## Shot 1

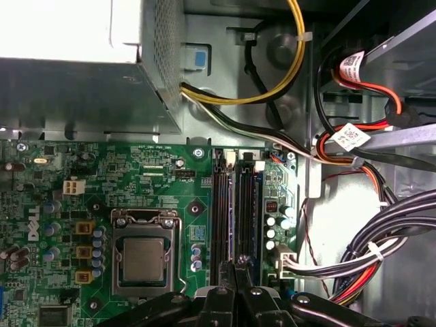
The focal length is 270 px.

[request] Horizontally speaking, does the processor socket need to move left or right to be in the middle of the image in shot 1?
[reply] right
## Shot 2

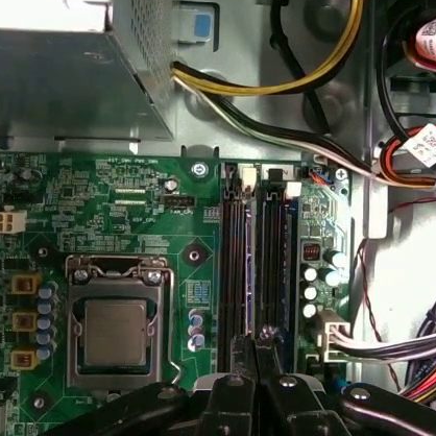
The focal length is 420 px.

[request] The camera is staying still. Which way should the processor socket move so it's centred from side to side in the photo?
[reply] right
